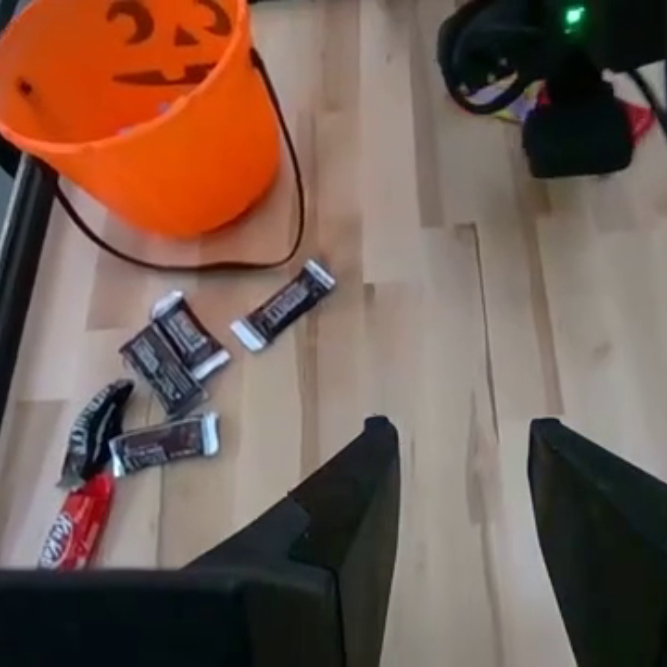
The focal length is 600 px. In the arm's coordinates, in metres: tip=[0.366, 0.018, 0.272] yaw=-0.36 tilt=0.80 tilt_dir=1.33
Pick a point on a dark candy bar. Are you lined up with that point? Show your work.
Dark candy bar: pixel (149, 352)
Spot straight below the gripper: (488, 570)
Offset right in the picture ≈ -0.236 m
Offset up in the picture ≈ 0.151 m
Picture right, in the arm's axes = (cos(yaw), sin(yaw)) = (cos(-0.36), sin(-0.36)) = (0.936, -0.352)
Picture up, in the arm's axes = (-sin(yaw), cos(yaw)) = (0.352, 0.936)
Move = offset right × picture right + offset up × picture up = -0.236 × (0.936, -0.352) + 0.151 × (0.352, 0.936) = (-0.168, 0.224) m
Target = tip + move = (0.366, 0.018) + (-0.168, 0.224) = (0.198, 0.242) m
Length of the move = √((-0.168)² + 0.224²) = 0.280 m
Lined up (within 0.02 m)? 0.280 ≥ 0.02, so no
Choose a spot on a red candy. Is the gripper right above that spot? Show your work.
Red candy: pixel (75, 534)
Spot straight below the gripper: (488, 570)
Offset right in the picture ≈ -0.263 m
Offset up in the picture ≈ 0.024 m
Picture right, in the arm's axes = (cos(yaw), sin(yaw)) = (cos(-0.36), sin(-0.36)) = (0.936, -0.352)
Picture up, in the arm's axes = (-sin(yaw), cos(yaw)) = (0.352, 0.936)
Move = offset right × picture right + offset up × picture up = -0.263 × (0.936, -0.352) + 0.024 × (0.352, 0.936) = (-0.238, 0.115) m
Target = tip + move = (0.366, 0.018) + (-0.238, 0.115) = (0.128, 0.133) m
Length of the move = √((-0.238)² + 0.115²) = 0.264 m
Lined up (within 0.02 m)? 0.264 ≥ 0.02, so no
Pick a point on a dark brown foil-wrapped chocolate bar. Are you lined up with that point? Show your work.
Dark brown foil-wrapped chocolate bar: pixel (314, 284)
Spot straight below the gripper: (488, 570)
Offset right in the picture ≈ -0.116 m
Offset up in the picture ≈ 0.201 m
Picture right, in the arm's axes = (cos(yaw), sin(yaw)) = (cos(-0.36), sin(-0.36)) = (0.936, -0.352)
Picture up, in the arm's axes = (-sin(yaw), cos(yaw)) = (0.352, 0.936)
Move = offset right × picture right + offset up × picture up = -0.116 × (0.936, -0.352) + 0.201 × (0.352, 0.936) = (-0.038, 0.229) m
Target = tip + move = (0.366, 0.018) + (-0.038, 0.229) = (0.328, 0.247) m
Length of the move = √((-0.038)² + 0.229²) = 0.232 m
Lined up (within 0.02 m)? 0.232 ≥ 0.02, so no
